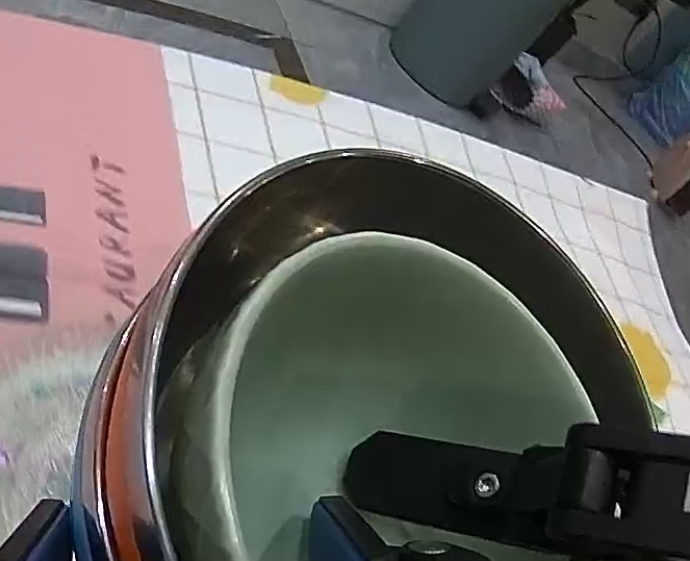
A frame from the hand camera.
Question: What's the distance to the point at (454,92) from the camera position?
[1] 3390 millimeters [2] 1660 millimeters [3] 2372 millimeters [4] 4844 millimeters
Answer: 2

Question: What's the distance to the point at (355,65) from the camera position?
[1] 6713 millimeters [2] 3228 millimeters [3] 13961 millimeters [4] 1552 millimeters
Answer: 4

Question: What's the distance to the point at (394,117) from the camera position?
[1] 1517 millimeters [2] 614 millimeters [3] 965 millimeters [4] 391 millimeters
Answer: 2

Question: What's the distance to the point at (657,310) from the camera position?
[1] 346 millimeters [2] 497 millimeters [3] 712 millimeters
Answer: 3

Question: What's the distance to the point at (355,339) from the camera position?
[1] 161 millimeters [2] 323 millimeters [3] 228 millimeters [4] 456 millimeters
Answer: 1

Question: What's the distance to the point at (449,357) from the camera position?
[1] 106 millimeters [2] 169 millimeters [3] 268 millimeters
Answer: 2

